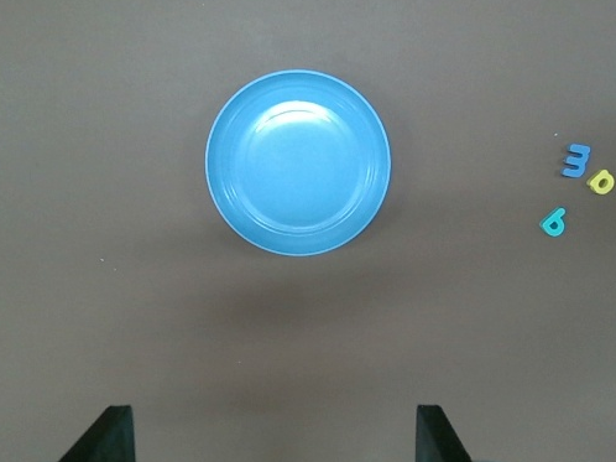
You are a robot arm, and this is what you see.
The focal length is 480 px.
Edge to edge, the blue plate at column 298, row 154 spans 19.7 cm.
The distance from the camera to the blue plate at column 298, row 154 is 52.7 cm.
